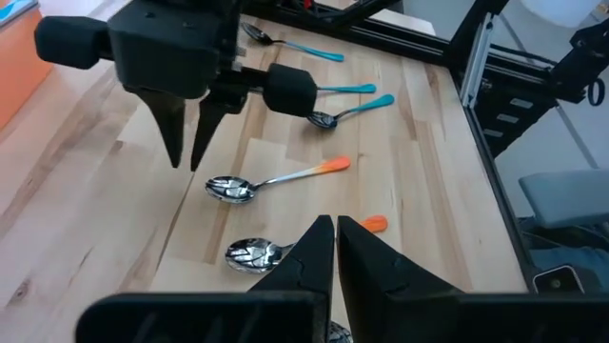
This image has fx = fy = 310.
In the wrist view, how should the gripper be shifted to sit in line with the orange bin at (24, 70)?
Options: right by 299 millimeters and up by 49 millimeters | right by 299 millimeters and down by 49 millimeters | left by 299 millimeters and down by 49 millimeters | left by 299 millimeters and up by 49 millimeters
left by 299 millimeters and up by 49 millimeters
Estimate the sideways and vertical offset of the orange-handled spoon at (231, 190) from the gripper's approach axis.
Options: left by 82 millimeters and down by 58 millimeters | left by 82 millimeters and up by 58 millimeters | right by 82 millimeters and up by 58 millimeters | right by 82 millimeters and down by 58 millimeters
left by 82 millimeters and down by 58 millimeters
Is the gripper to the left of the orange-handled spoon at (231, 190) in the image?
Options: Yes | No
No
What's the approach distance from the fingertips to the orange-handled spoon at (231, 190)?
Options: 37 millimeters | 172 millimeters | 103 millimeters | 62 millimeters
172 millimeters
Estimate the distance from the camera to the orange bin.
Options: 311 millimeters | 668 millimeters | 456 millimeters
311 millimeters
